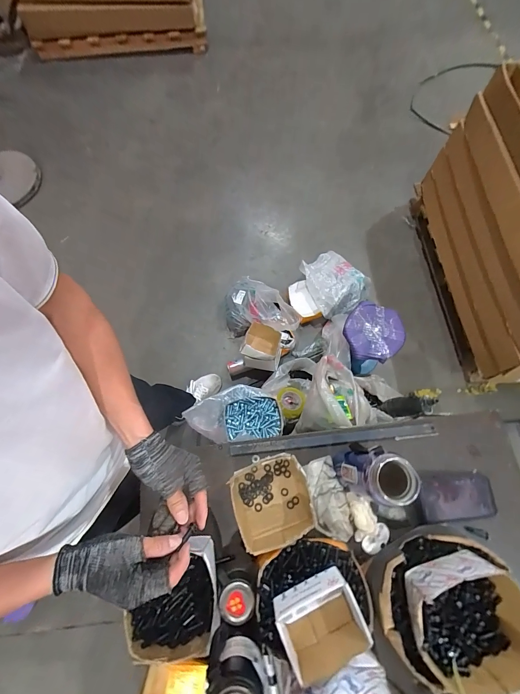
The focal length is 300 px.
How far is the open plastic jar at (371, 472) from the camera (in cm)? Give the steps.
Edge pixels: (333, 456), (417, 498)
Actual span ≈ 16.6 cm
Span in the image = √((417 − 333)² + (498 − 456)²) = 94 px
Distance = focal length × actual span ÷ span in the image = 300 × 16.6 ÷ 94 = 53.0 cm
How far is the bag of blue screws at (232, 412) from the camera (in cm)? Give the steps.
Edge pixels: (183, 418), (279, 407)
Actual span ≈ 31.4 cm
Span in the image = √((279 − 183)² + (418 − 407)²) = 97 px
Distance = focal length × actual span ÷ span in the image = 300 × 31.4 ÷ 97 = 97.1 cm
